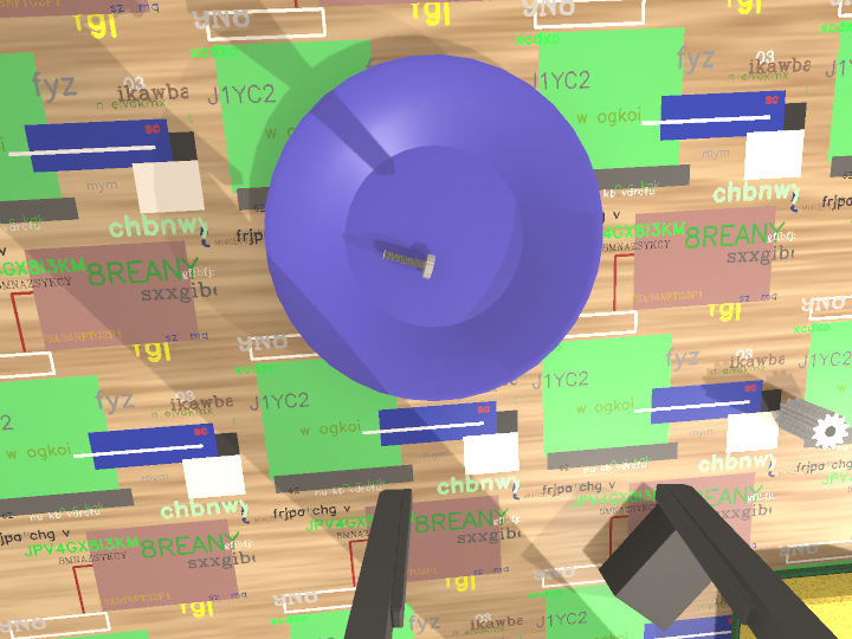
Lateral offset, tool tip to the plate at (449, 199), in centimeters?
1.9 centimeters to the left.
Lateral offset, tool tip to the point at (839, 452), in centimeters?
21.7 centimeters to the right.
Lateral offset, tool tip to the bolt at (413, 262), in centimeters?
3.7 centimeters to the left.
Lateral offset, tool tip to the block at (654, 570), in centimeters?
9.8 centimeters to the right.
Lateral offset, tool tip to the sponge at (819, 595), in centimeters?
19.7 centimeters to the right.
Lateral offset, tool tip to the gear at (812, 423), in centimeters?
17.7 centimeters to the right.
